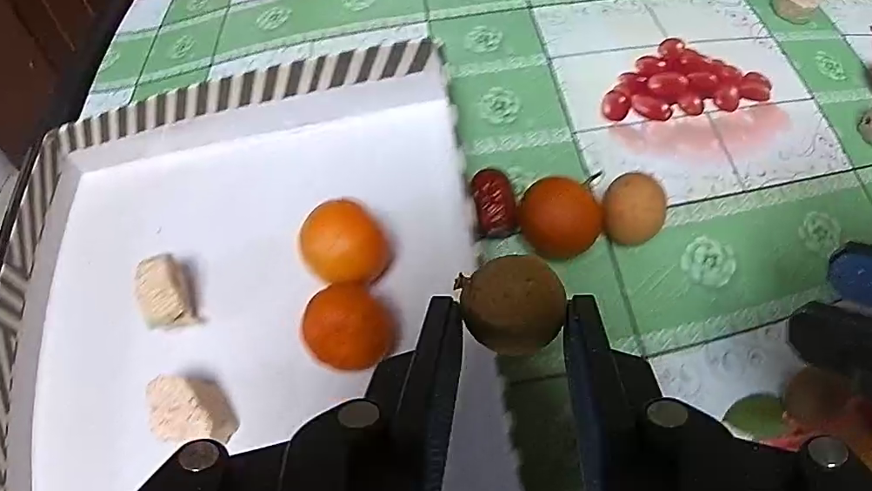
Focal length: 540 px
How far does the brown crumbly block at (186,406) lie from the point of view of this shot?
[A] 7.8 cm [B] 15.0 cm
B
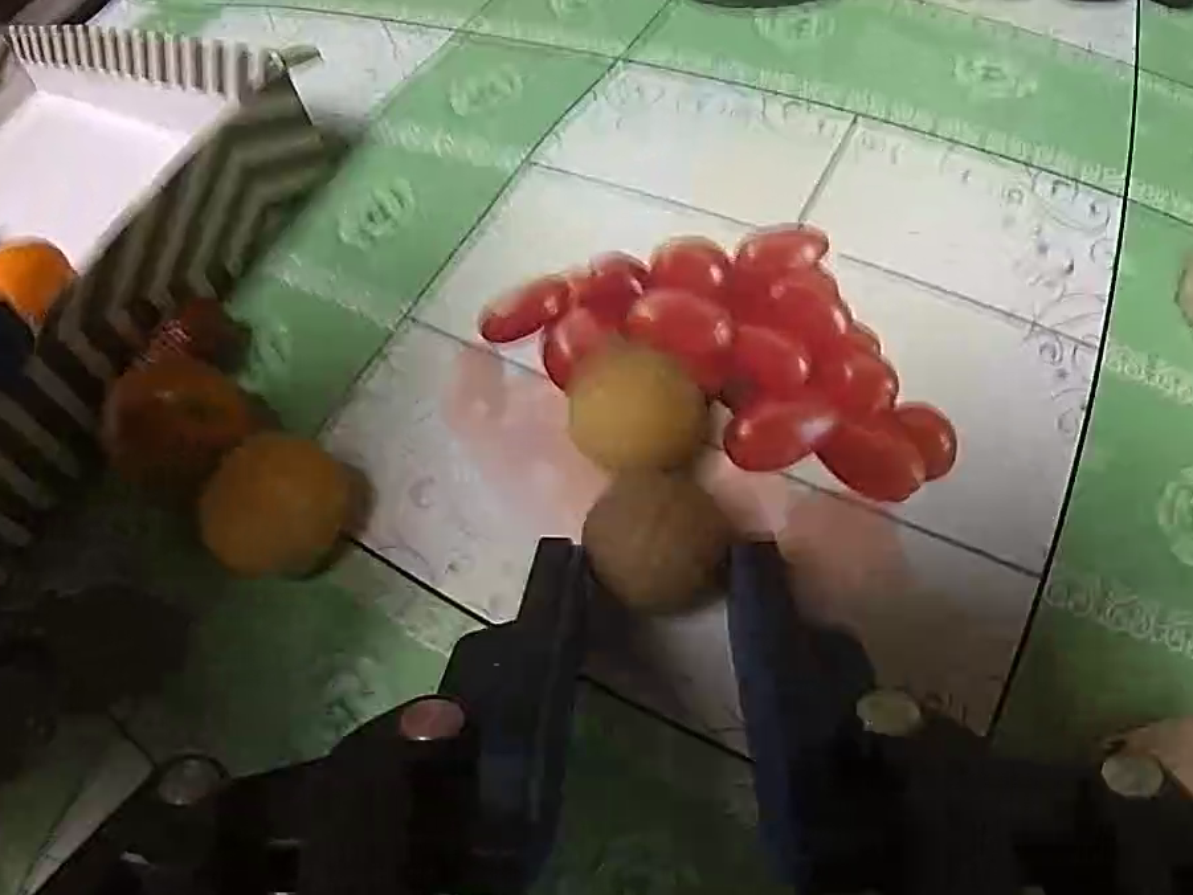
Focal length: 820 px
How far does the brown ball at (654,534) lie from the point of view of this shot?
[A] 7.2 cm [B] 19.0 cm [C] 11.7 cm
C
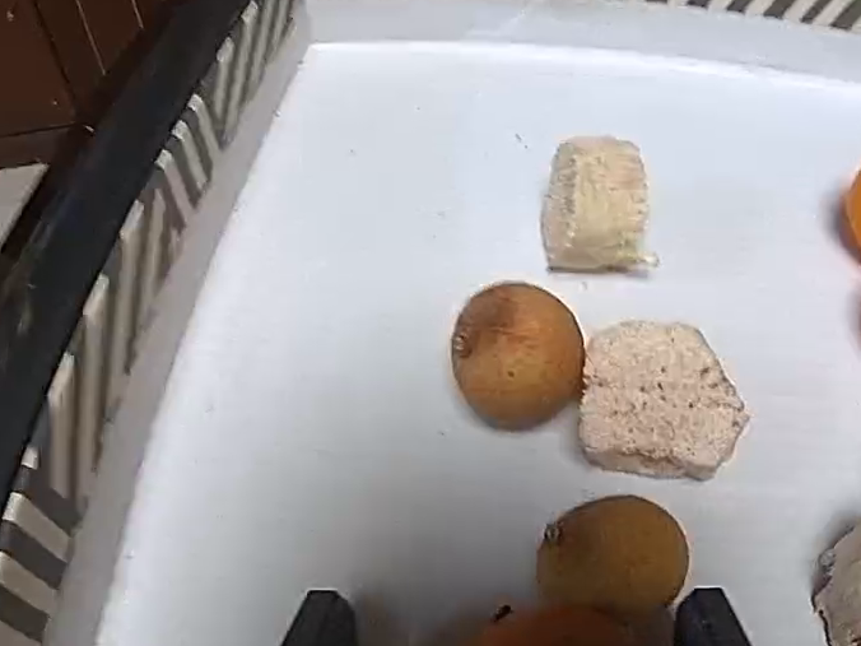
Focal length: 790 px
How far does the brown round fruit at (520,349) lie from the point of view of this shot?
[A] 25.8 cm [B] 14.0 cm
B
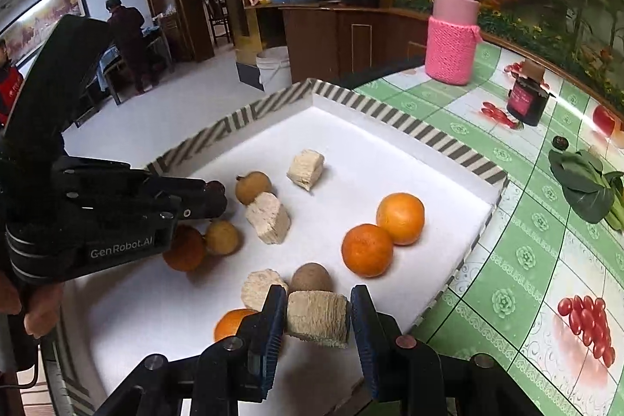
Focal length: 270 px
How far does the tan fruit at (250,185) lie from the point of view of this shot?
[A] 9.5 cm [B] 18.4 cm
B
